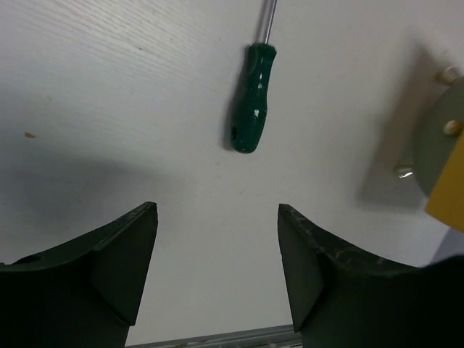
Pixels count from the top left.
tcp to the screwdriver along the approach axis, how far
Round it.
13 centimeters more.
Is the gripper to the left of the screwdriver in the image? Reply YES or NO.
YES
